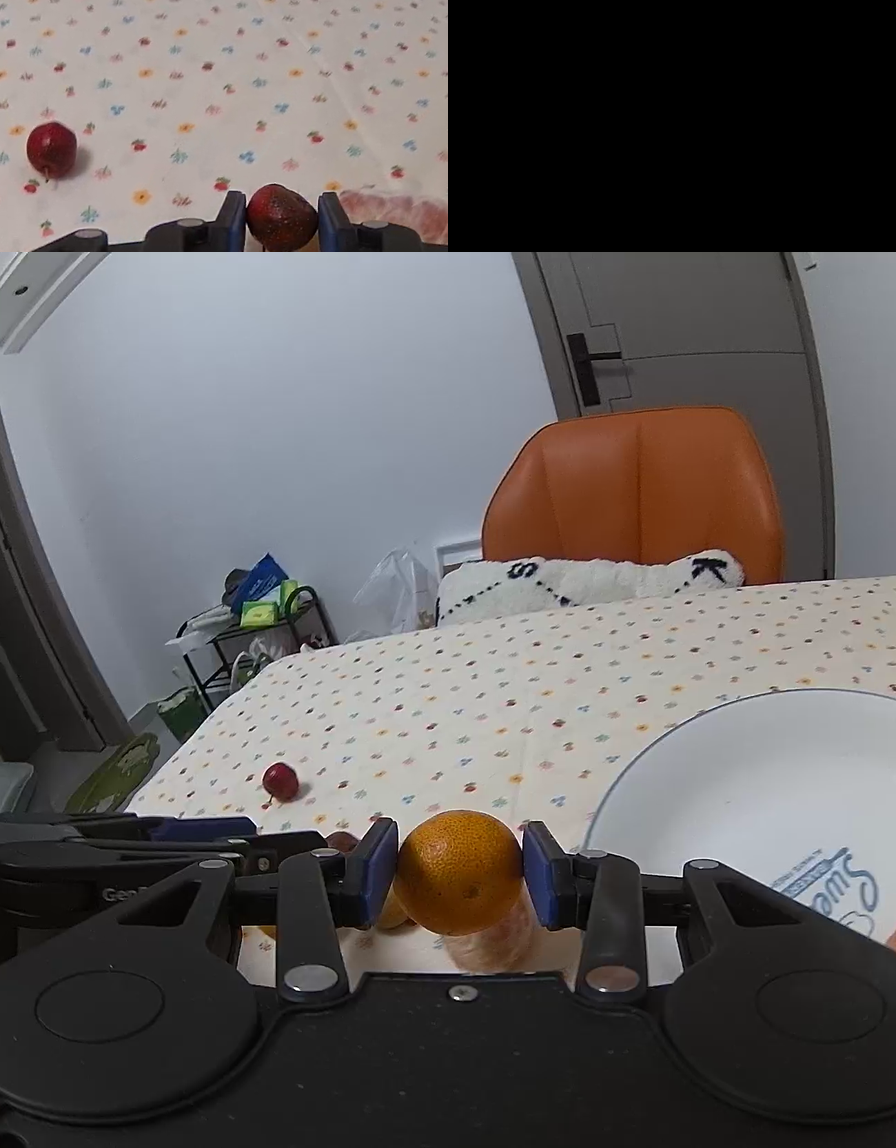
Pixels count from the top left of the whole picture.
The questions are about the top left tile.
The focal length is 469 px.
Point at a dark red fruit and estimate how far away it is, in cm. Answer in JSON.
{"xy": [281, 218], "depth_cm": 14.2}
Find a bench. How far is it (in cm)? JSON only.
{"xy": [226, 23], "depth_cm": 31.2}
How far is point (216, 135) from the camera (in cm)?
23.3
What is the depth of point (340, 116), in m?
0.26
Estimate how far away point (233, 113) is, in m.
0.25
